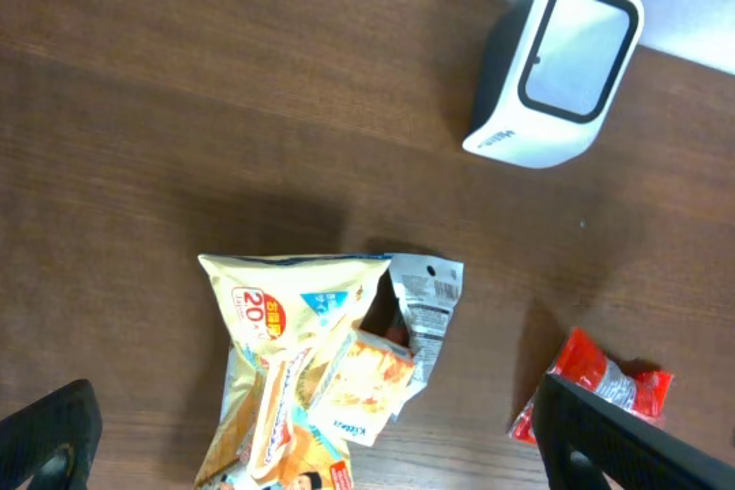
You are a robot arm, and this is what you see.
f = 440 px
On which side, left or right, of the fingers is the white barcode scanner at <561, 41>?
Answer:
right
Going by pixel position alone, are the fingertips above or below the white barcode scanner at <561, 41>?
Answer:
below
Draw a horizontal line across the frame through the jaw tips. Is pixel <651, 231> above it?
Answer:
yes
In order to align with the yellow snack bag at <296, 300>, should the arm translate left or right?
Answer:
left
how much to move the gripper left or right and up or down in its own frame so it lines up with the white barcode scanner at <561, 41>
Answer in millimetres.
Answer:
173 mm right, then 66 mm up
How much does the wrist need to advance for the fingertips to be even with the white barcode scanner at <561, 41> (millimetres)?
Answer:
about 276 mm
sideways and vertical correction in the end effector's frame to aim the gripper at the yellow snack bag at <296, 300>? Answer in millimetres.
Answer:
15 mm left, then 85 mm down
